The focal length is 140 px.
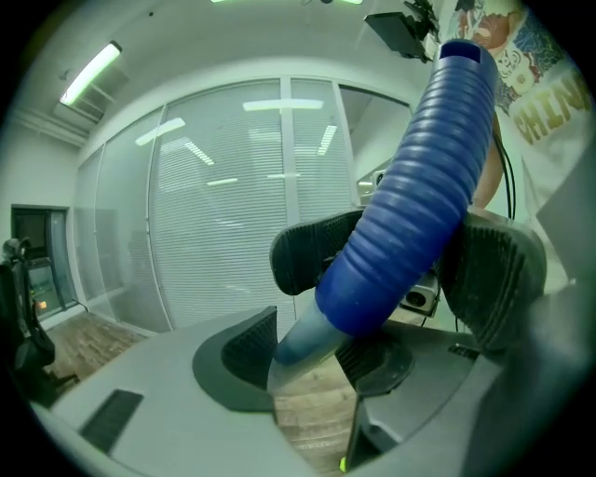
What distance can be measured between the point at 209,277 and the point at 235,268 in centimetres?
21.8

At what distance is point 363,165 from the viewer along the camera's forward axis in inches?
123.64

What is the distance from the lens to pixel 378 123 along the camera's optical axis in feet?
6.961

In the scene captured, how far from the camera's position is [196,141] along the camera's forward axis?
0.826 meters

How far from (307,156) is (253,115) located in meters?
0.567

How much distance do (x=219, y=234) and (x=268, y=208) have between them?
395 mm

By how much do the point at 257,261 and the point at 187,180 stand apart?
32.38 inches

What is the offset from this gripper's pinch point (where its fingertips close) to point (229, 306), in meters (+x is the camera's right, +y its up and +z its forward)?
(-0.565, -0.457, 0.830)

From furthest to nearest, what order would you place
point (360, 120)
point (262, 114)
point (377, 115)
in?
1. point (360, 120)
2. point (377, 115)
3. point (262, 114)

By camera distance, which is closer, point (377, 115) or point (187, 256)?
point (187, 256)

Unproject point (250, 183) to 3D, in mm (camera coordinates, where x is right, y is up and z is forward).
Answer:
(-360, 380, 906)

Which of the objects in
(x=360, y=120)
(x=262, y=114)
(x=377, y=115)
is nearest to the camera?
(x=262, y=114)

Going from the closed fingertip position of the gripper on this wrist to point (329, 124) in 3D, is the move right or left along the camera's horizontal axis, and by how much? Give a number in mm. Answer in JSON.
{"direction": "right", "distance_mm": 200}

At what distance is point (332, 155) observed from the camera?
3.142 ft

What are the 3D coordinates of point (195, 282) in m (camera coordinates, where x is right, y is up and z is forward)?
(-0.825, -0.336, 0.898)

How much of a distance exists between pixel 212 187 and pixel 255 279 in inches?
28.76

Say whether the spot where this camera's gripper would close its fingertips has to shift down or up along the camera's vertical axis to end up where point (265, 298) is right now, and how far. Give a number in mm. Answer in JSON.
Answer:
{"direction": "down", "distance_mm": 384}

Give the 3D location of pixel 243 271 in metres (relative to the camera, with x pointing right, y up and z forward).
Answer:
(-0.419, -0.231, 0.935)

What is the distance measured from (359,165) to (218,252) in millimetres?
3788

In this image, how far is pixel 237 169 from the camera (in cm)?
88.8

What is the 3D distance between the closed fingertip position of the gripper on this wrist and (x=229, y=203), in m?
0.988

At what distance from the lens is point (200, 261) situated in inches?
35.24

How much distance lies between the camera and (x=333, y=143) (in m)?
0.951

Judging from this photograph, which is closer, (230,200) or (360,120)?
(230,200)

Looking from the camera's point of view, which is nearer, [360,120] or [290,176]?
[290,176]

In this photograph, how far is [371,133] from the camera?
2.466 metres

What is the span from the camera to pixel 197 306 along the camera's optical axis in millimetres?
911
